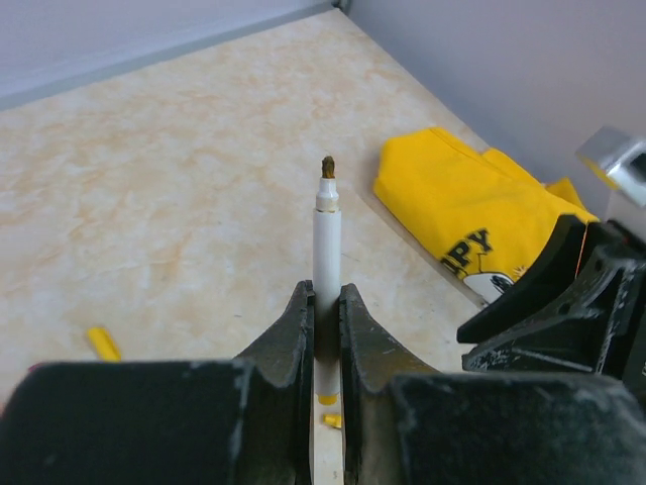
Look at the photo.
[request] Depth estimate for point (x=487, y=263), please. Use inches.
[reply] around 18.8in
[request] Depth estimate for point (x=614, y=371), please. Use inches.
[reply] around 9.4in
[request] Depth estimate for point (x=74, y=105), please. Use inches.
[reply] around 18.0in
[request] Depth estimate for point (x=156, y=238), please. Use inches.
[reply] around 16.2in
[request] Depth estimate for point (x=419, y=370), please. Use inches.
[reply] around 2.9in
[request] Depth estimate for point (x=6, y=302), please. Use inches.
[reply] around 13.5in
